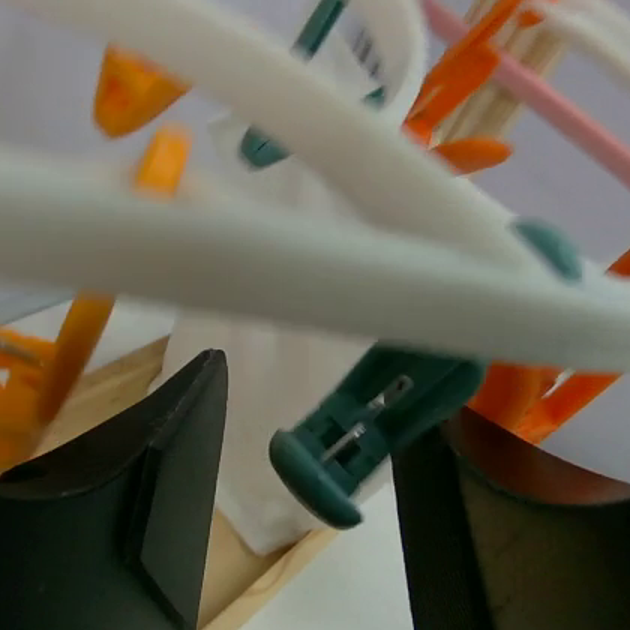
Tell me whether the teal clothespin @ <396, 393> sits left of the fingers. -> Nope
